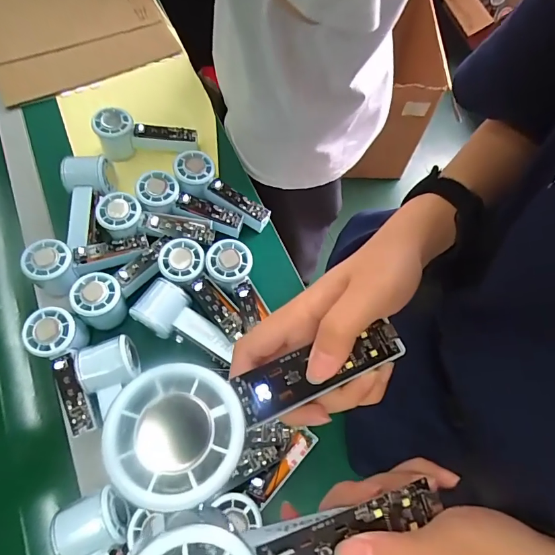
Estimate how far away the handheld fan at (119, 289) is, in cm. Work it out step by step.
Edge pixels: (72, 288), (170, 239)
Real span ≈ 14.3 cm
Span in pixels = √((170 − 72)² + (288 − 239)²) = 110 px
Focal length ≈ 400 px
Depth = focal length × real span ÷ span in pixels = 400 × 14.3 ÷ 110 = 52.0 cm
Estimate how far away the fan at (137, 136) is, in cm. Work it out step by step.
Edge pixels: (101, 146), (196, 130)
Real span ≈ 14.8 cm
Span in pixels = √((196 − 101)² + (146 − 130)²) = 96 px
Depth = focal length × real span ÷ span in pixels = 400 × 14.8 ÷ 96 = 61.7 cm
